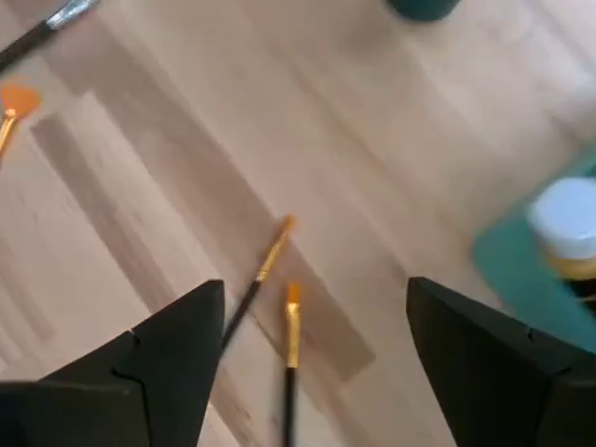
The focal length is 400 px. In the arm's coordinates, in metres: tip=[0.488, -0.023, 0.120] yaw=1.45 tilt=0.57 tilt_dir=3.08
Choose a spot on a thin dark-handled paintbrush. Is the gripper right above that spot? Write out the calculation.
Thin dark-handled paintbrush: pixel (19, 98)
Going straight down, the gripper lands at: (311, 300)
Gap right in the image ≈ -0.177 m
Gap up in the image ≈ 0.120 m
Image right, in the arm's axes = (cos(yaw), sin(yaw)) = (cos(1.45), sin(1.45)) = (0.121, 0.993)
Image up, in the arm's axes = (-sin(yaw), cos(yaw)) = (-0.993, 0.121)
Move = gap right × image right + gap up × image up = -0.177 × (0.121, 0.993) + 0.120 × (-0.993, 0.121) = (-0.141, -0.161) m
Goal = tip + move = (0.488, -0.023) + (-0.141, -0.161) = (0.347, -0.184) m
Length of the move = √((-0.141)² + (-0.161)²) = 0.214 m
Lined up (within 0.02 m)? 0.214 ≥ 0.02, so no
